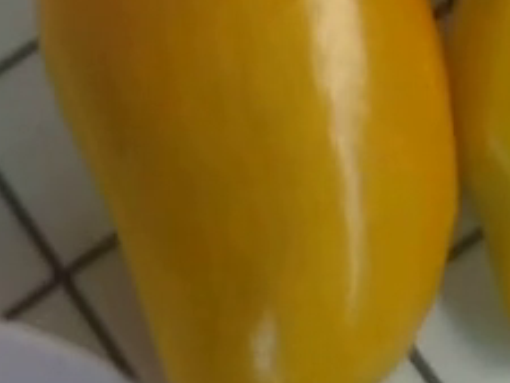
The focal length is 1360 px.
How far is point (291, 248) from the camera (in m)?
0.23
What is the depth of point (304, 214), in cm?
22.4
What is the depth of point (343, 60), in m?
0.22
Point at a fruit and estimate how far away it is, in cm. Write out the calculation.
Position in the image: (245, 60)
Opposite edges: (83, 152), (440, 50)
Size in pixels = √((440 - 83)² + (152 - 50)²) = 371 px
True size ≈ 6.4 cm
Depth = focal length × true size / size in pixels = 1360 × 6.4 / 371 = 23.5 cm
